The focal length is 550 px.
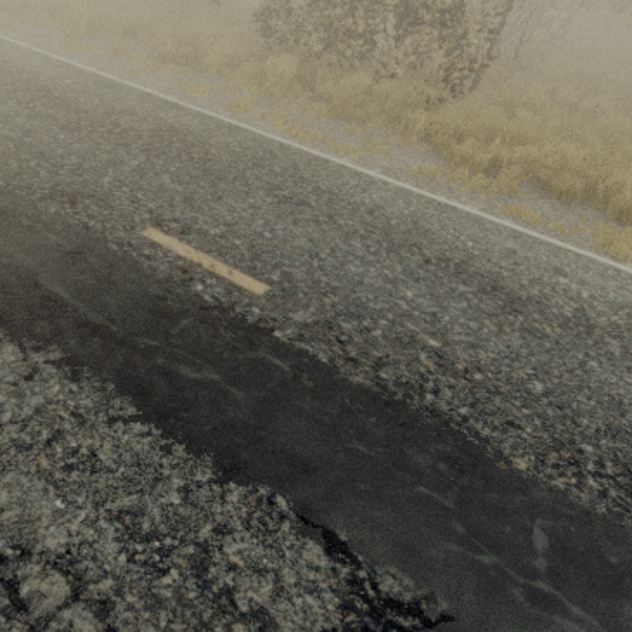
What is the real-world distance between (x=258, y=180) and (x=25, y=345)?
12.7 ft

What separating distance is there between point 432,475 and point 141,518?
75.8 inches

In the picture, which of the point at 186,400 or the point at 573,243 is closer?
the point at 186,400

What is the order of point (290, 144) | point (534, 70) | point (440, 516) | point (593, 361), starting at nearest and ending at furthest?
point (440, 516) → point (593, 361) → point (290, 144) → point (534, 70)

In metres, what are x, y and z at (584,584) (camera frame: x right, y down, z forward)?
(1.53, 1.56, 3.51)

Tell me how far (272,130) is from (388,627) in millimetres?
7750

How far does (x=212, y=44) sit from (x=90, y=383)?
1098 centimetres

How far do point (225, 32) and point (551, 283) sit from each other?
29.9 ft

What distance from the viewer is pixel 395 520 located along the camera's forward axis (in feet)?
11.7

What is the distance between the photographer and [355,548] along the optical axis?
3.36m

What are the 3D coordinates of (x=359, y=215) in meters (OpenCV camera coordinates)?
(0.48, -1.22, 6.76)

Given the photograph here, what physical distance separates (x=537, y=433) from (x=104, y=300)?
359 cm

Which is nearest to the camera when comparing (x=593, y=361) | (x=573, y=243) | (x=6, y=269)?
(x=6, y=269)

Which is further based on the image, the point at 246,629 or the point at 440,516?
the point at 440,516

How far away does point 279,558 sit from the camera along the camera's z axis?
3.21 m

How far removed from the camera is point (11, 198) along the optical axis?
18.2 feet

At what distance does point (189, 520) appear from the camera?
3265 mm

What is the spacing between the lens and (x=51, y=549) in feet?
9.72

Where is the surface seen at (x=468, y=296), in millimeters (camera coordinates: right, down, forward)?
(1463, -198, 5727)

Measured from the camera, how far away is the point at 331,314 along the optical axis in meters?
5.04

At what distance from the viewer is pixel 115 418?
146 inches

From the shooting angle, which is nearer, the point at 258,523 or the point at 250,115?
the point at 258,523

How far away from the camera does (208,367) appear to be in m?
4.22
